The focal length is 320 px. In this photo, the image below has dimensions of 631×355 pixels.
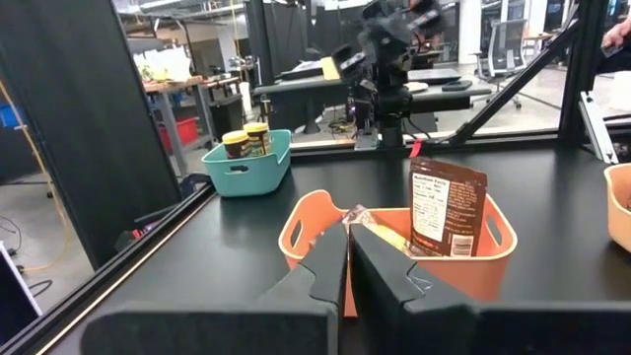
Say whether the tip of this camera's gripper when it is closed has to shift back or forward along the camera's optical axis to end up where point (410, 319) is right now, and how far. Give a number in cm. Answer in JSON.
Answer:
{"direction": "back", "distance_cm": 5.7}

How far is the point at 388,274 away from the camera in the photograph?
6.9 cm

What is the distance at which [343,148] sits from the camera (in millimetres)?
789

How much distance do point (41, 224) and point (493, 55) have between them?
5.479m

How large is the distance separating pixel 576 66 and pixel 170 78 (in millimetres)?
3058

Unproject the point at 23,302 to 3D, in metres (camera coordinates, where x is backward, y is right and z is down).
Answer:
(-1.056, -0.984, 0.407)

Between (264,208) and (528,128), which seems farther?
(528,128)

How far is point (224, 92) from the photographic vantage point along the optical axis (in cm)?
461.6

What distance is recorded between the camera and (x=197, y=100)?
133.72 inches

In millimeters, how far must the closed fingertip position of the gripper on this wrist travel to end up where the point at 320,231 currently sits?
284

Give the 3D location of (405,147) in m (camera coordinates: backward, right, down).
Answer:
(-0.708, 0.194, -0.073)

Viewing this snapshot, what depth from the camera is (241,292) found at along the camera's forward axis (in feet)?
1.178

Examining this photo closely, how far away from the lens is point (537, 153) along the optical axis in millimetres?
618

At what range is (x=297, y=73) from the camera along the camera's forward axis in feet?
4.296

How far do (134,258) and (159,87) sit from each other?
2.684m

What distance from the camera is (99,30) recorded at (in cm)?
147.6

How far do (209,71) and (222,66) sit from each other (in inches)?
9.91

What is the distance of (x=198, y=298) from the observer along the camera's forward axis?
1.180 ft

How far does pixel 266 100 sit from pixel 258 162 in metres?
0.664

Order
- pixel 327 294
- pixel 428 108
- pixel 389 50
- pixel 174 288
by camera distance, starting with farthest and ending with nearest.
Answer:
pixel 428 108 → pixel 389 50 → pixel 174 288 → pixel 327 294

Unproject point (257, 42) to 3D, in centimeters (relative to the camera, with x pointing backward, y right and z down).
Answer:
(-113.0, -21.4, -48.8)

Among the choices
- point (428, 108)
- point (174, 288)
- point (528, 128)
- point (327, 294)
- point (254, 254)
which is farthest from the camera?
point (428, 108)

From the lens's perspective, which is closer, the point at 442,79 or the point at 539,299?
the point at 539,299

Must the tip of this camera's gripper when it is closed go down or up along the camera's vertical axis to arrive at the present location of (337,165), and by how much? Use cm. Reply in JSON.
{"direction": "up", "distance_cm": 5.2}

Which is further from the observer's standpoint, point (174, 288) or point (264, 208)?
point (264, 208)

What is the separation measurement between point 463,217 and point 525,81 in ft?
1.600

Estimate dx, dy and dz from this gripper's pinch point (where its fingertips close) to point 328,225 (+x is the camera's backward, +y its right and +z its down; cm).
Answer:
(-28.7, 0.3, 3.7)
